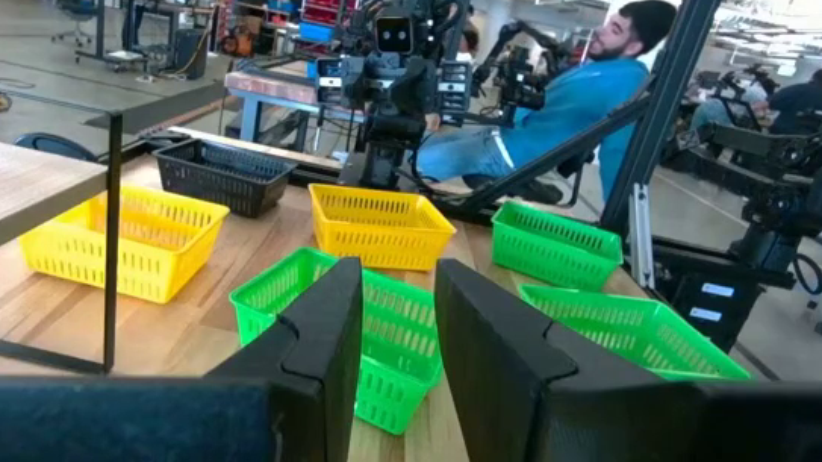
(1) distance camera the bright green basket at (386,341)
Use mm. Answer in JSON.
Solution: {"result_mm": 416}
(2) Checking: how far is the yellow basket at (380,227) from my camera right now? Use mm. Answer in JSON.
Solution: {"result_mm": 527}
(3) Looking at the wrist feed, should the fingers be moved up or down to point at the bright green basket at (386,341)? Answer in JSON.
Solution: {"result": "down"}
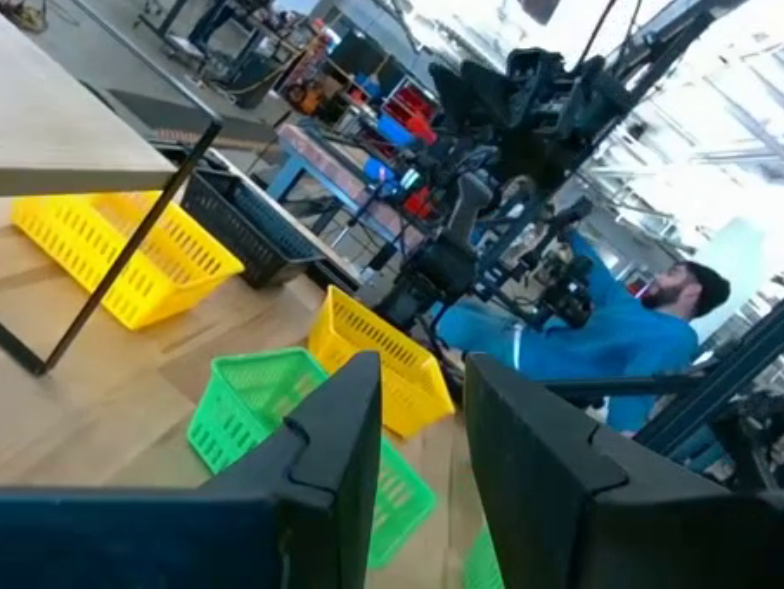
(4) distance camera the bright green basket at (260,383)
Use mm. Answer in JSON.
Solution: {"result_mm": 406}
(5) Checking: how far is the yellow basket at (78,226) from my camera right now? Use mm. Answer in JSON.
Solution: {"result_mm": 393}
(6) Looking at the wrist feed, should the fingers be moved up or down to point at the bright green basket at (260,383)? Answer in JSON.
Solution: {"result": "down"}
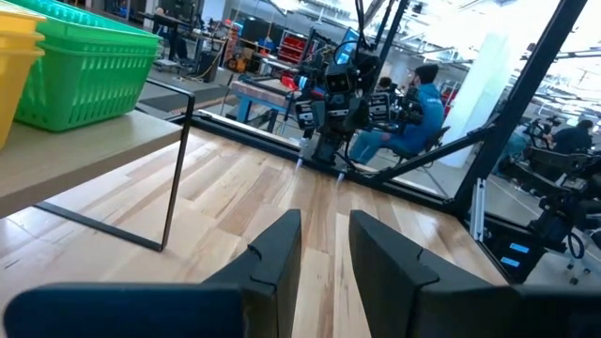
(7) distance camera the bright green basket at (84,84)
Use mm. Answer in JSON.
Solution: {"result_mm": 193}
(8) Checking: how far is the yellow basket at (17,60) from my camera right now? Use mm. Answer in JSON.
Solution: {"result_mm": 139}
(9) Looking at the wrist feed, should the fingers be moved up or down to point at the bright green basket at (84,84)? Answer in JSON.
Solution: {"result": "up"}
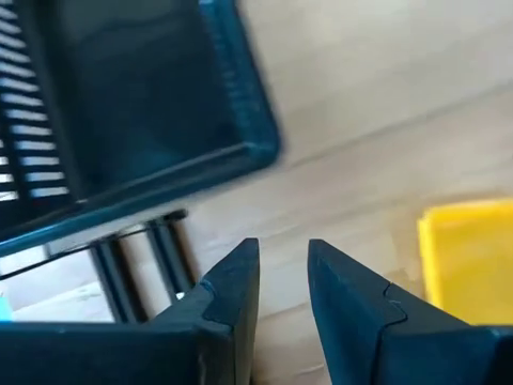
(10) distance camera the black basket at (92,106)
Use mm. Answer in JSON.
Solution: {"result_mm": 308}
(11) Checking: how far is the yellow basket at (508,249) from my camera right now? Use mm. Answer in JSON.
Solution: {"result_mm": 276}
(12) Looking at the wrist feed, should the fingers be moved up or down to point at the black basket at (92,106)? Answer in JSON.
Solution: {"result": "up"}
